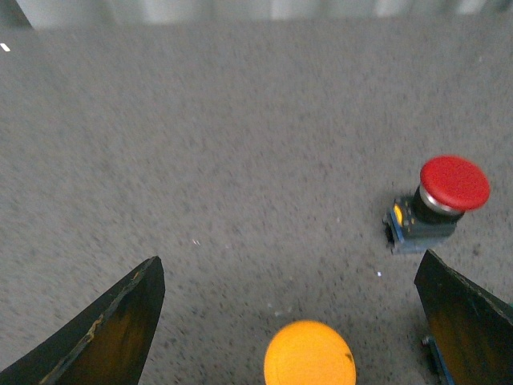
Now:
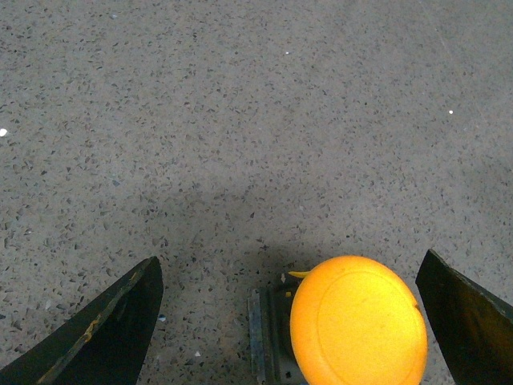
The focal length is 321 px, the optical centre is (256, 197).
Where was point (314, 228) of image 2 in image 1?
out of view
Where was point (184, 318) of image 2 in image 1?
out of view
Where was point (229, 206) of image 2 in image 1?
out of view
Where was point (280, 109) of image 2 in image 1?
out of view
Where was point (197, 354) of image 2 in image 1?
out of view
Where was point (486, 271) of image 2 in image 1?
out of view
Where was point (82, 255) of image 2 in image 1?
out of view
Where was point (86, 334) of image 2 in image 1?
on the gripper
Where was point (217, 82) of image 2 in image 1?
out of view
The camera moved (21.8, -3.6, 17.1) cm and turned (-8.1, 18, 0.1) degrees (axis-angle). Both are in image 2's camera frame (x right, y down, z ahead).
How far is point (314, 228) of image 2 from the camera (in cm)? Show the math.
Match in image 1: out of view, so can't triangulate
Depth by eye ≈ 17.7 cm
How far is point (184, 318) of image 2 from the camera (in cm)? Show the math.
Match in image 1: out of view, so can't triangulate
Depth by eye ≈ 14.1 cm
